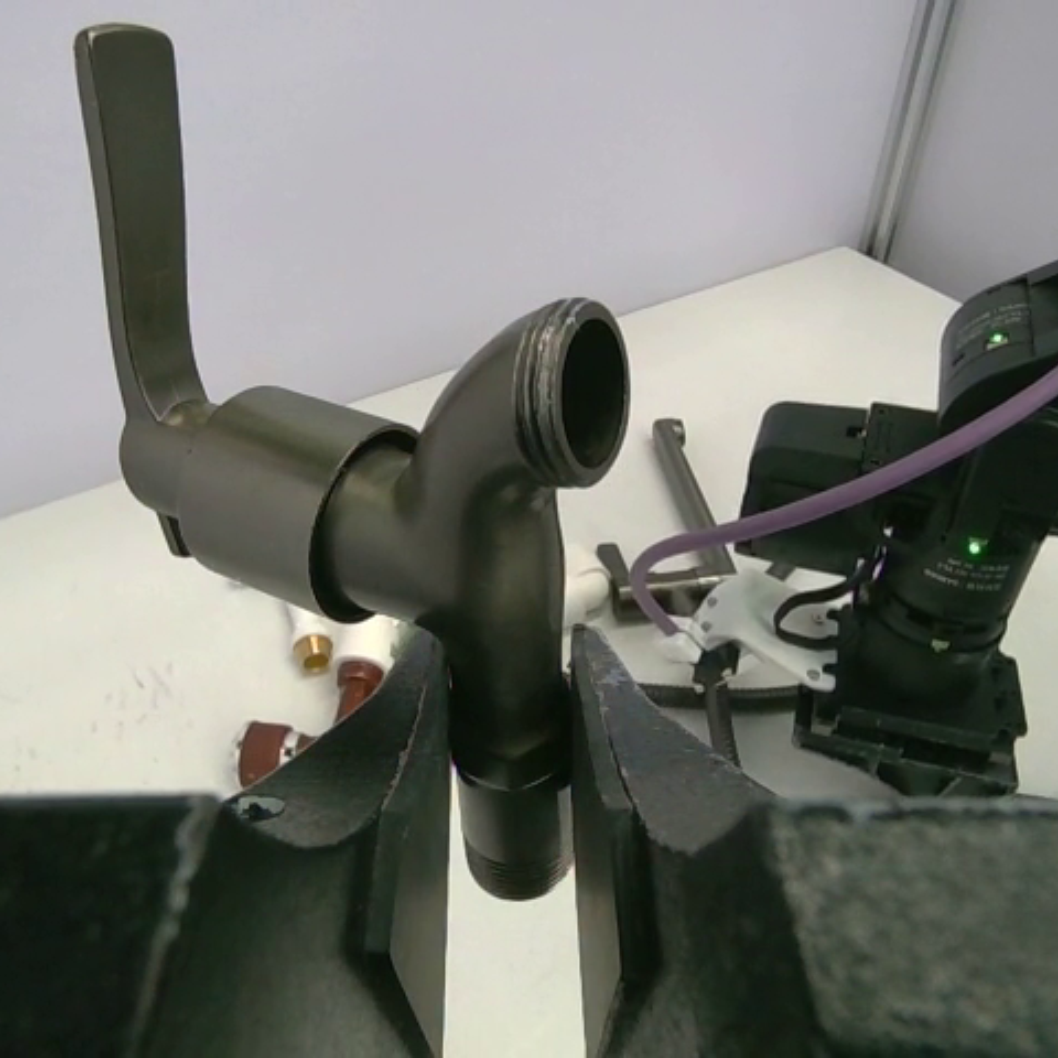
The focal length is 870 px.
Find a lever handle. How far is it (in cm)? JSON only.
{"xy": [128, 87], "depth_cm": 10.8}
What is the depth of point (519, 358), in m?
0.09
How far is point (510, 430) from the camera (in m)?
0.09
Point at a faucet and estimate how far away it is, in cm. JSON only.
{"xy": [353, 516], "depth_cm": 11.1}
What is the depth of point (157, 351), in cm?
12.7
